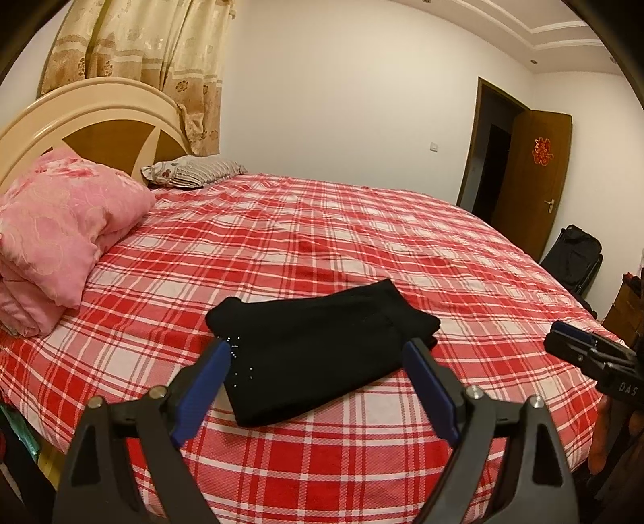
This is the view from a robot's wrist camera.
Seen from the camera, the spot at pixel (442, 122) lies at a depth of 191 cm.
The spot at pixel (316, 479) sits 17 cm from the camera.
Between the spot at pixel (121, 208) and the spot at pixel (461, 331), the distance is 74 cm.
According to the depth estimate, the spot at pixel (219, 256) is 48 cm from the camera.
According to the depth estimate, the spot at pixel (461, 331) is 38 cm from the camera.
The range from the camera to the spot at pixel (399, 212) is 101 cm.
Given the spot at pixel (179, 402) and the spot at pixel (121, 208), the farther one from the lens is the spot at pixel (121, 208).
